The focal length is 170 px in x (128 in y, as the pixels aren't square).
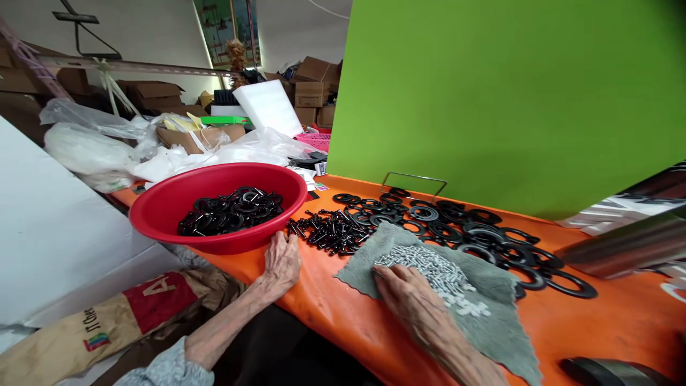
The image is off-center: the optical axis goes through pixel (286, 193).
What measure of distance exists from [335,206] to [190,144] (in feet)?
2.070

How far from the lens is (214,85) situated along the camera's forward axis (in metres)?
3.321

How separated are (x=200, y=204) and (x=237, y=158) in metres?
0.294

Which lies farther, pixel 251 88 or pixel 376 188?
pixel 251 88

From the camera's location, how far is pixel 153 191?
0.379 metres

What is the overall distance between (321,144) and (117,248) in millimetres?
944

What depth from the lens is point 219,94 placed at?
0.828 metres

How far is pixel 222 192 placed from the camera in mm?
527

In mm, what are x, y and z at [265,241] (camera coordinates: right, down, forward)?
(-43, 135, 351)

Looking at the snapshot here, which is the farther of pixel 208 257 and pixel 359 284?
pixel 208 257

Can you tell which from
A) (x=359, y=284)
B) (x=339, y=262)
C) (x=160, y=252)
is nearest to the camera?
(x=359, y=284)

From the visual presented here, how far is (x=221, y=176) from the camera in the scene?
19.55 inches

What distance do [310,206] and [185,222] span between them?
1.073 feet

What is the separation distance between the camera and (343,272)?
0.309m

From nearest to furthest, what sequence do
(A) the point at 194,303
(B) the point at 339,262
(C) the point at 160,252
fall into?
(B) the point at 339,262, (A) the point at 194,303, (C) the point at 160,252

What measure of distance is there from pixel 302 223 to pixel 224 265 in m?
0.203

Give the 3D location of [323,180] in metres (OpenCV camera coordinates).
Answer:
(0.143, -0.060, 0.626)

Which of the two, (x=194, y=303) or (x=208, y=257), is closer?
(x=208, y=257)

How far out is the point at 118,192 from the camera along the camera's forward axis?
0.620 metres

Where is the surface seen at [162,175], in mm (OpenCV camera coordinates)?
(-457, -85, 621)

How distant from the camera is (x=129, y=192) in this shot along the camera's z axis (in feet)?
2.082

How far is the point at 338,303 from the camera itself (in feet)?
0.865

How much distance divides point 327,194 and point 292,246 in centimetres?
30.1
